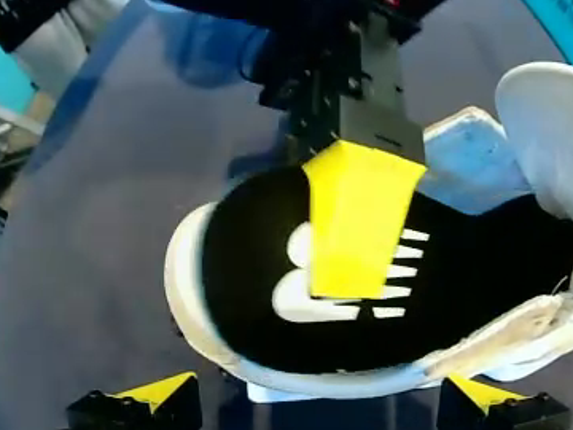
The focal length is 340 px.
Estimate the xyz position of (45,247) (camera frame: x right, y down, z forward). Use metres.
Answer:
(-0.222, 0.021, 0.248)

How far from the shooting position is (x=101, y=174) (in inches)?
10.66

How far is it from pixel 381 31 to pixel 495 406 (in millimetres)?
109

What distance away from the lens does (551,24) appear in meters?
0.290

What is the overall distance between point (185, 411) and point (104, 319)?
15.8 cm

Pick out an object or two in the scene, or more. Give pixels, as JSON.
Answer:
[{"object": "black insole", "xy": [268, 266]}]

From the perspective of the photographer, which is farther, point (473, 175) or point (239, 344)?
point (473, 175)

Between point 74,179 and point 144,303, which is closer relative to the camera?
point 144,303

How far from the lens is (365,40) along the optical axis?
8.2cm

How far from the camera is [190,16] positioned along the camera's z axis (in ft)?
1.232

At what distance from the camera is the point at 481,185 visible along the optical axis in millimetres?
133

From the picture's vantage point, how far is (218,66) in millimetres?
310

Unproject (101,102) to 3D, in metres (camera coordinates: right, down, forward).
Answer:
(-0.209, -0.131, 0.321)

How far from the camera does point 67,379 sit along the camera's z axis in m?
0.193

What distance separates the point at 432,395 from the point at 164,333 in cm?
17.2

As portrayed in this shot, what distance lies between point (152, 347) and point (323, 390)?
0.146 meters

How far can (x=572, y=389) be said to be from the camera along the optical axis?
140 millimetres
